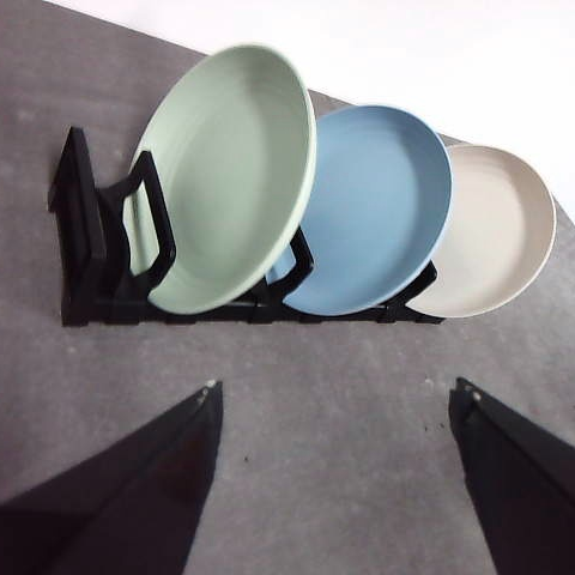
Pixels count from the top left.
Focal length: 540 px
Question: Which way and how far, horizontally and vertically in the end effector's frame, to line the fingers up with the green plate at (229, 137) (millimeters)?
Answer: Left by 86 mm, up by 33 mm

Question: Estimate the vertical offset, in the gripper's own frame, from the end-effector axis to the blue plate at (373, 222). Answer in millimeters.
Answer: Down by 43 mm

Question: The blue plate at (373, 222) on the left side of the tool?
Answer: No

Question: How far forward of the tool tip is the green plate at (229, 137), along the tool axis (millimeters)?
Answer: 331 mm

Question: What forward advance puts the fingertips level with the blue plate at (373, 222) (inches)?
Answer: 14.3 in

